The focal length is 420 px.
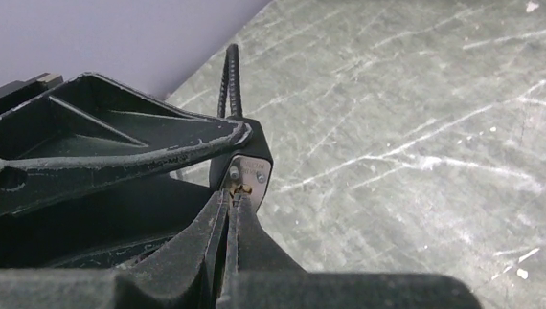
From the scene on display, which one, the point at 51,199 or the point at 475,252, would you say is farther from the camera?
the point at 475,252

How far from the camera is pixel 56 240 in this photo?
15.4cm

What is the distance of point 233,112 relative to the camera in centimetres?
19.0

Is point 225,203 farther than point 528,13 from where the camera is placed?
No

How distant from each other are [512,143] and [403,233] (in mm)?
122

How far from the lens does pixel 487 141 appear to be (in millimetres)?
384

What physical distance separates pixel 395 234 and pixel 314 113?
0.598ft

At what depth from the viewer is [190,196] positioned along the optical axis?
0.566ft

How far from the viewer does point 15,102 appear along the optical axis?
160 millimetres

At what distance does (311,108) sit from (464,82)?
0.171 metres

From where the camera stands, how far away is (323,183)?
0.459 metres

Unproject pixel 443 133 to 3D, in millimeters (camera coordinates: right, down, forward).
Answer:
(163, -20, 410)

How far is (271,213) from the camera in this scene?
0.479 metres

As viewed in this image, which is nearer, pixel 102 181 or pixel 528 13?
pixel 102 181

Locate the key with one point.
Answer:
(241, 188)

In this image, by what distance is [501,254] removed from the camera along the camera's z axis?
0.340 m

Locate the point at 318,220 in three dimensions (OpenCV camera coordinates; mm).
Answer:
(47, 70, 443)

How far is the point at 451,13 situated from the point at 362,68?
0.359ft
